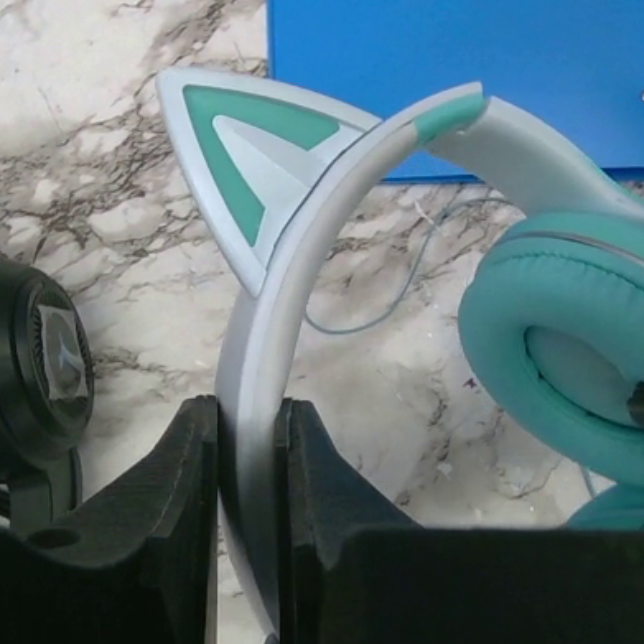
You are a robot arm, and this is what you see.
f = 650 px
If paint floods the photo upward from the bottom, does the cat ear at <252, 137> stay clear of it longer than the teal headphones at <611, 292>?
yes
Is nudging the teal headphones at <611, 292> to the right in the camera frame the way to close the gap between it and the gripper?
no
